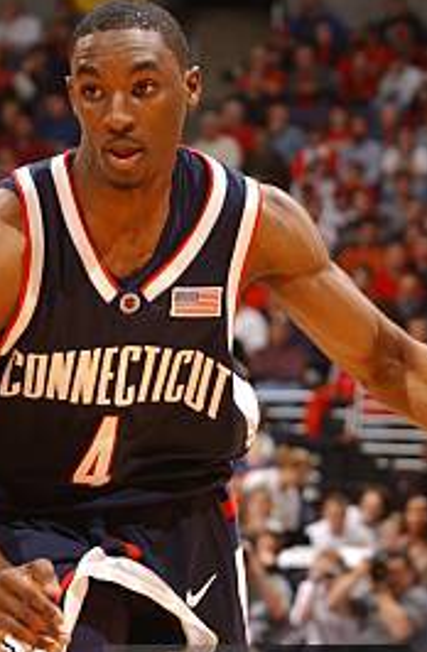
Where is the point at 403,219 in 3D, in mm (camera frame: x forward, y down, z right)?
(18765, -764, 1363)

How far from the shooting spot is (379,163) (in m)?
19.8

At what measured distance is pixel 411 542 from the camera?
13.2 meters

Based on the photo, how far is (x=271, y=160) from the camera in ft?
64.4

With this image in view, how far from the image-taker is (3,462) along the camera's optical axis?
16.8ft

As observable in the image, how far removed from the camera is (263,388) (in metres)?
16.5

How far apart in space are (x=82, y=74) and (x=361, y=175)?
14.6 m

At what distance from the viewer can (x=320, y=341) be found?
534 cm

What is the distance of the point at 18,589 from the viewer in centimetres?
441

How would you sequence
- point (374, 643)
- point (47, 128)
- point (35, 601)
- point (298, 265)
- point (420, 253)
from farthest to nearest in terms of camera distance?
point (47, 128) > point (420, 253) > point (374, 643) > point (298, 265) > point (35, 601)

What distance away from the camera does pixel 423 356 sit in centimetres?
535

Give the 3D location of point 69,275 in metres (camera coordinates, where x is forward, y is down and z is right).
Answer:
(4.98, -0.10, -0.27)

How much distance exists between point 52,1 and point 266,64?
8.19ft

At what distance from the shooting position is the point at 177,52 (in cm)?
501

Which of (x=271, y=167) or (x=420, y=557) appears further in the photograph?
(x=271, y=167)

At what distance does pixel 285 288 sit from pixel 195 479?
432mm

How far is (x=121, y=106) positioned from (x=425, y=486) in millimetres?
9751

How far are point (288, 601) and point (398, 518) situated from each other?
780mm

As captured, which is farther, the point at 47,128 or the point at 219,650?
the point at 47,128

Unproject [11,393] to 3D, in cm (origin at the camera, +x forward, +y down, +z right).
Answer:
(501, 13, -39)

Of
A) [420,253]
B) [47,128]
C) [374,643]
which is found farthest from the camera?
[47,128]

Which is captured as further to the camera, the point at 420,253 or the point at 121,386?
the point at 420,253

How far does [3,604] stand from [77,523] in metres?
0.70
